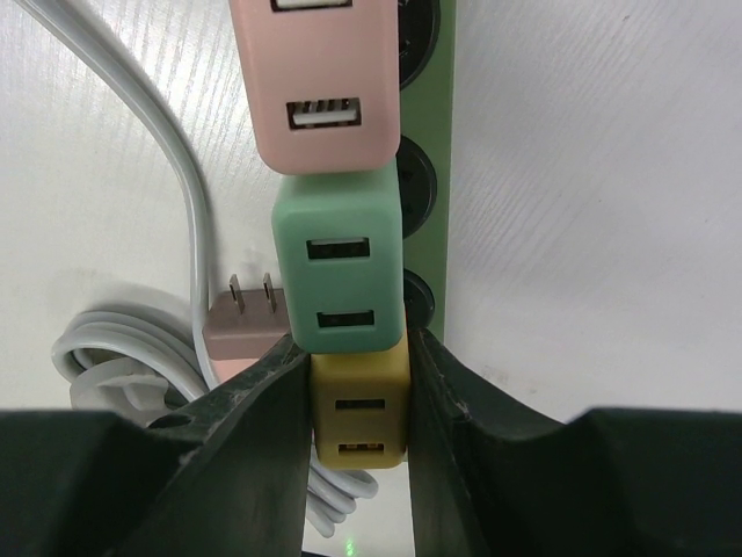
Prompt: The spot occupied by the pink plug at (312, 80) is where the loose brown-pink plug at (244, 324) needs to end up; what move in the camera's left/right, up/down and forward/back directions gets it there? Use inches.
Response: 1.5 in to the right, 2.0 in up, 3.9 in back.

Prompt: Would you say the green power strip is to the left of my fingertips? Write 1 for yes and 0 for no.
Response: 0

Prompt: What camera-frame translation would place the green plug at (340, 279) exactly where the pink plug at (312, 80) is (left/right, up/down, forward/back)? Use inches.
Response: 0.1 in to the left, 1.3 in up, 0.8 in back.

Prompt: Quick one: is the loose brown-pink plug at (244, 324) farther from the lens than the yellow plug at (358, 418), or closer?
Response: Farther.

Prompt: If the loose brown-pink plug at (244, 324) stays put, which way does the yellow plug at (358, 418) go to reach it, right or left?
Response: Left.

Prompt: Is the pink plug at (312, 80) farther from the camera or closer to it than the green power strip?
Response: Closer.

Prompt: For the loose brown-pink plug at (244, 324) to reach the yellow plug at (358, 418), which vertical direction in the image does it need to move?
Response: Down.

